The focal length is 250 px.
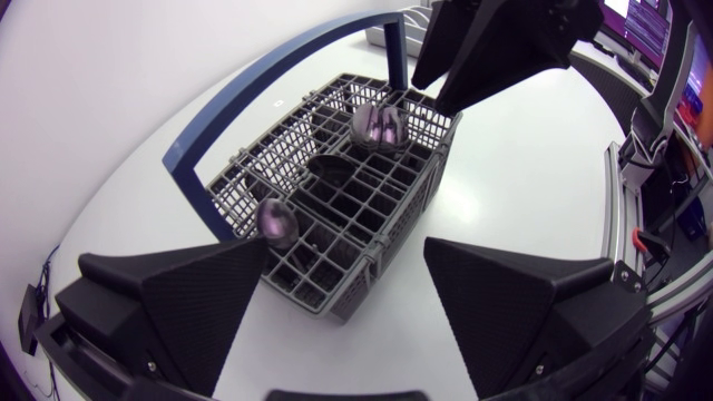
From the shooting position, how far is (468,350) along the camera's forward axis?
66 mm

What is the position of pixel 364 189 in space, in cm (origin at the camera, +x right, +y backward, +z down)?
(1.4, -18.2, 0.6)

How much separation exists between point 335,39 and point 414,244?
0.224 meters

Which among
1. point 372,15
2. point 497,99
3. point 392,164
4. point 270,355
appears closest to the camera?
point 372,15

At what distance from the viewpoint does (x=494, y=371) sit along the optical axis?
0.049 m

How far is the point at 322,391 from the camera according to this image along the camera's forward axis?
7.30 inches

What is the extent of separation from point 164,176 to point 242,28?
0.446 m

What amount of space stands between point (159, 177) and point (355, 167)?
0.415 meters

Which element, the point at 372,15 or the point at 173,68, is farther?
the point at 173,68

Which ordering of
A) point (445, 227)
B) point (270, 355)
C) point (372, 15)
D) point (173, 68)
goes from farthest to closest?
point (173, 68)
point (445, 227)
point (270, 355)
point (372, 15)

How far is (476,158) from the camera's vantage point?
333 mm

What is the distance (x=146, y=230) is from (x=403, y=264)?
403 mm

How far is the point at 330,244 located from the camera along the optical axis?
6.42 inches

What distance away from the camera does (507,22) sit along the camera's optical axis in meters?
0.089

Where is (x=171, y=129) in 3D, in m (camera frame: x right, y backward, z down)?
(-0.409, -0.480, -0.122)

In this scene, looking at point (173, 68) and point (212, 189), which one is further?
point (173, 68)

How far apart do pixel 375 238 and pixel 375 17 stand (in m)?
0.155

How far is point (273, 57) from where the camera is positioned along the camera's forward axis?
11.4 cm

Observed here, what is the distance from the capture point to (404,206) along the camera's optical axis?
167 millimetres

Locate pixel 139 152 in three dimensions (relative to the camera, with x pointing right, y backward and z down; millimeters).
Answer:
(-494, -454, -71)

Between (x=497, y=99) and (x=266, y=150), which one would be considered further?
(x=497, y=99)

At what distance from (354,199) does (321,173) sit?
0.109 ft

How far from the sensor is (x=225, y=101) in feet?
0.332
